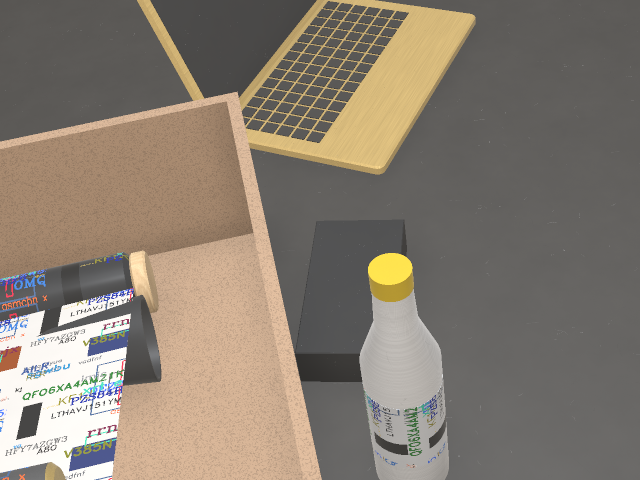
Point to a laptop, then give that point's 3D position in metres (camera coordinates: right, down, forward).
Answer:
[314,69], at (-0.006, -0.202, 1.286)

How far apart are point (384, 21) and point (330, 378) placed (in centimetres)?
55.1

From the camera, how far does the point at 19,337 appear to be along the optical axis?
3.130 ft

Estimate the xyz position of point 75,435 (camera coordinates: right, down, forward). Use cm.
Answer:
(-18.6, 14.9, 82.8)

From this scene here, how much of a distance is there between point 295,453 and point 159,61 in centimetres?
63.2

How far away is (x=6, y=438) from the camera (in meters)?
0.846

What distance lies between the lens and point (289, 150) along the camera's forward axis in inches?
46.74

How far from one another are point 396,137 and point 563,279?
0.262 meters

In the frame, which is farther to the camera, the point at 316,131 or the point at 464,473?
the point at 316,131

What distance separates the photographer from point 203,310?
1.041m

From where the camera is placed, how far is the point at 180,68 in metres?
1.172

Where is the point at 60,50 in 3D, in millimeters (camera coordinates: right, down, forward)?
(-336, -246, 1410)

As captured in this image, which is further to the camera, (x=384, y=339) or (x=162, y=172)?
(x=162, y=172)

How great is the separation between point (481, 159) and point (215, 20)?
336 mm

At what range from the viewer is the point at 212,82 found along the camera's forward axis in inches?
47.75

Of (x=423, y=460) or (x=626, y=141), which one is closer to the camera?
(x=423, y=460)

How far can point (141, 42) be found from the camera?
1.399m

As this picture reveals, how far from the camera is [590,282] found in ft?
3.312

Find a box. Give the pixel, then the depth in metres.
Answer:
[341,296], 0.981 metres
